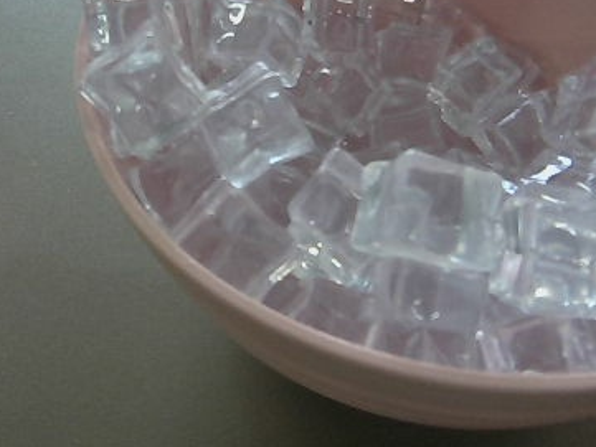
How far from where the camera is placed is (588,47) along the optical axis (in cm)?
26.9

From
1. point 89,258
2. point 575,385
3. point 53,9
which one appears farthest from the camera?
point 53,9

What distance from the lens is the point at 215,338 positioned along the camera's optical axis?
25.1 centimetres

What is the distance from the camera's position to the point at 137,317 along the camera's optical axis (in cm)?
25.6

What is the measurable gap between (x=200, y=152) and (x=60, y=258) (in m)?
0.11

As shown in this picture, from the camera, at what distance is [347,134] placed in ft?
0.79

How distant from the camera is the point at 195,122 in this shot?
0.18 m

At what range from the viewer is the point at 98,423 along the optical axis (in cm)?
23.5

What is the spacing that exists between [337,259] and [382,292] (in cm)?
1.3

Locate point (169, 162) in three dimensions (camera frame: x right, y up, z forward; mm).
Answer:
(-30, 14, 178)

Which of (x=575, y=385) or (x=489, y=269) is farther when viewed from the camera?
(x=489, y=269)

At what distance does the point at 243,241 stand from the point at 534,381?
66 mm

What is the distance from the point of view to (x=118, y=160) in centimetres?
16.8

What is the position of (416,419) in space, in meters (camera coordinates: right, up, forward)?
(0.026, -0.044, 0.178)

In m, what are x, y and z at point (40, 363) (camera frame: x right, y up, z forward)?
(-0.083, -0.045, 0.246)

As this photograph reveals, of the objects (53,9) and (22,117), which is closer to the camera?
(22,117)

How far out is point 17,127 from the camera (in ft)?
1.00

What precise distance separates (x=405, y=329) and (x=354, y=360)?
0.02m

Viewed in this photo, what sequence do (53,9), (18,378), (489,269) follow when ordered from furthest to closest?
(53,9)
(18,378)
(489,269)

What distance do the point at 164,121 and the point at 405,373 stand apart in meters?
0.08

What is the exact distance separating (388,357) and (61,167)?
19.0 centimetres

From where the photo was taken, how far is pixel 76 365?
246mm

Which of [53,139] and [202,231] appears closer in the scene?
[202,231]
